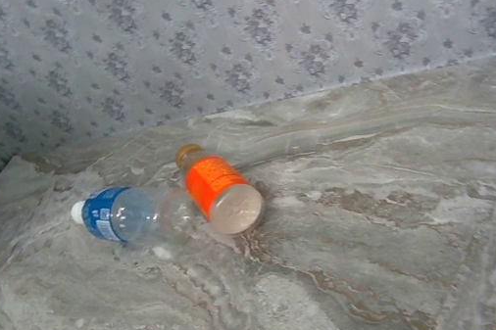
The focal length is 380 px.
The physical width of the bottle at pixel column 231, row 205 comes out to 5.3 centimeters.
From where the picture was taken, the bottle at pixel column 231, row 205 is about 38.2 centimeters away.
